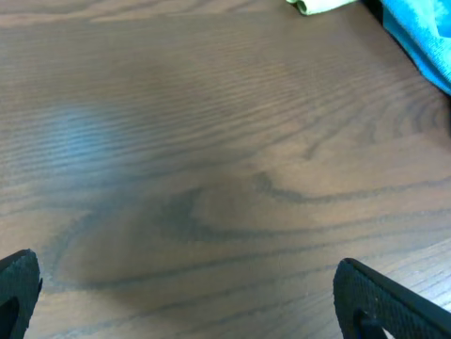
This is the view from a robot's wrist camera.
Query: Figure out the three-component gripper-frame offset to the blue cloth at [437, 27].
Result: Shift 27.2 cm to the right, 7.4 cm up and 29.2 cm forward.
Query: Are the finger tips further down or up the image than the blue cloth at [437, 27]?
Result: The finger tips are further down in the image.
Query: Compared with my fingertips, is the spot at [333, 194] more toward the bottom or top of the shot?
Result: The spot at [333, 194] is closer to the top edge than the fingertips.
